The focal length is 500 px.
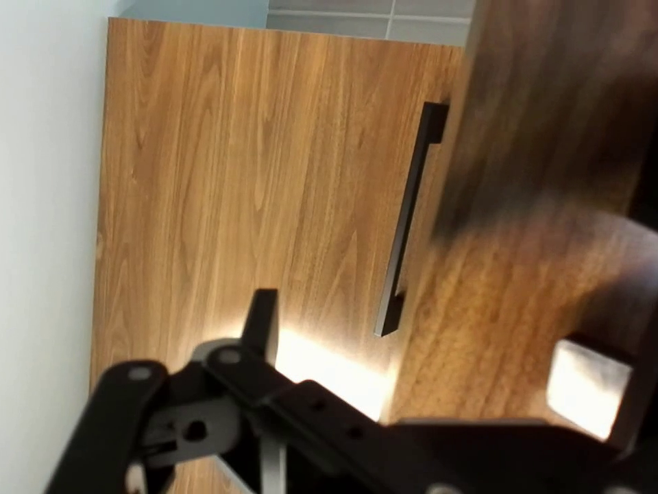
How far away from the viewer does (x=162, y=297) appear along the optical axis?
72.1 cm

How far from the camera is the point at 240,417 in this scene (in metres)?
0.105

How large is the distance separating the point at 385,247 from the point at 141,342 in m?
0.455

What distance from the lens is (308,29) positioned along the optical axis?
956 millimetres

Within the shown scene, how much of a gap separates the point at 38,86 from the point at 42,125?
0.051 m

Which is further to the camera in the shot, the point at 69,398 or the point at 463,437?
the point at 69,398

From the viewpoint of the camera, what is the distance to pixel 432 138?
44.0 centimetres

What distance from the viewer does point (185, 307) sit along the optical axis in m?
0.693

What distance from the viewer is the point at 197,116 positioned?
635mm

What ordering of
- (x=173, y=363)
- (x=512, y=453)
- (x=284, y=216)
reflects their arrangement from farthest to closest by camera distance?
(x=173, y=363)
(x=284, y=216)
(x=512, y=453)

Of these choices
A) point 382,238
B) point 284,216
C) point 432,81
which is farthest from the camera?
point 284,216

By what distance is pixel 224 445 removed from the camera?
112 mm

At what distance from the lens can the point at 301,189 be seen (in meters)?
0.554

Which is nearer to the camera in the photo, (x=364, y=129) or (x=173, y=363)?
(x=364, y=129)

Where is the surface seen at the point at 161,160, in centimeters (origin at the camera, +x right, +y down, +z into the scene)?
(-23.0, -11.8, 68.6)

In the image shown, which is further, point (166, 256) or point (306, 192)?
point (166, 256)

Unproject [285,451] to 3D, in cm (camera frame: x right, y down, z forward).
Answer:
(-0.8, 3.7, 9.2)

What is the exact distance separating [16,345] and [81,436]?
2.509ft

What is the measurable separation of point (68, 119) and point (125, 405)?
72.5 centimetres

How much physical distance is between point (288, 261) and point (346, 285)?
0.266ft

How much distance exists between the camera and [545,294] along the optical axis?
0.442 ft

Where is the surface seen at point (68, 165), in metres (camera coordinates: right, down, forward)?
(-0.377, -0.118, 0.720)

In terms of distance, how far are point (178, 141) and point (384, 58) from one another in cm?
31.5
